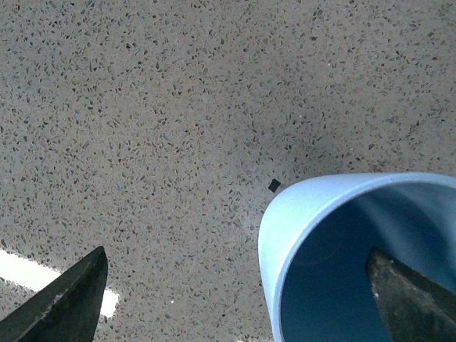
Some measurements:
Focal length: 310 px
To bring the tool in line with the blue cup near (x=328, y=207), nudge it right.
